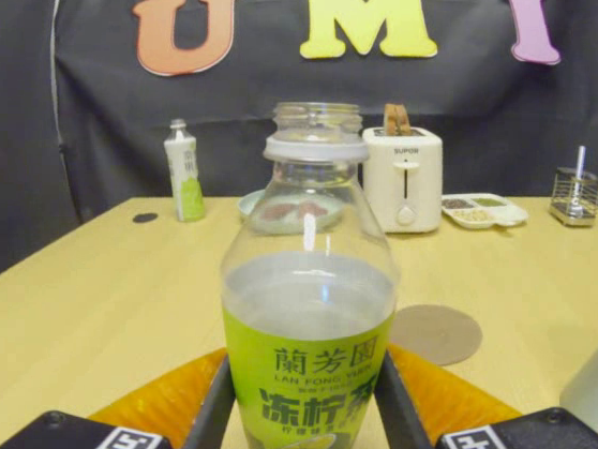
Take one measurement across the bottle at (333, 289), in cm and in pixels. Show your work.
Actual size: about 5.4 cm
Edge pixels: (222, 289), (394, 289)
Size in the image = 394 - 222 = 172 px
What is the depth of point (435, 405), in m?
0.09
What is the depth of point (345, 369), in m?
0.10
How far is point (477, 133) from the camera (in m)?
0.76
